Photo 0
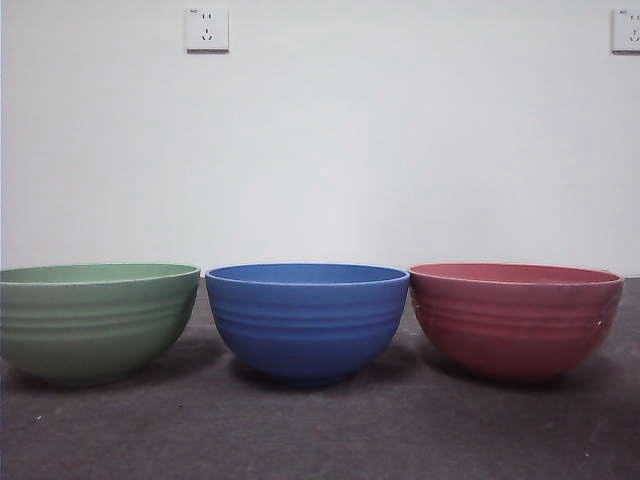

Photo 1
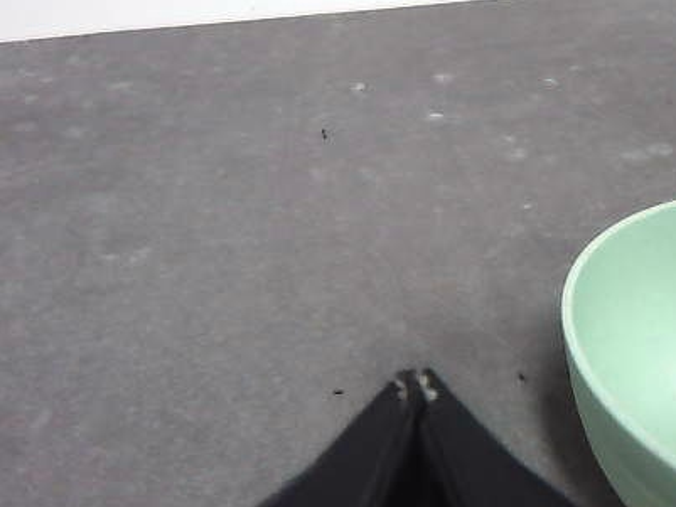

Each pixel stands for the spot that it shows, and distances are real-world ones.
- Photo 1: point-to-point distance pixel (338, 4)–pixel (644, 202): 0.445 m.
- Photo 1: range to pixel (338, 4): 0.751 m.
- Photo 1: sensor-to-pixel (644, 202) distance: 0.401 m.
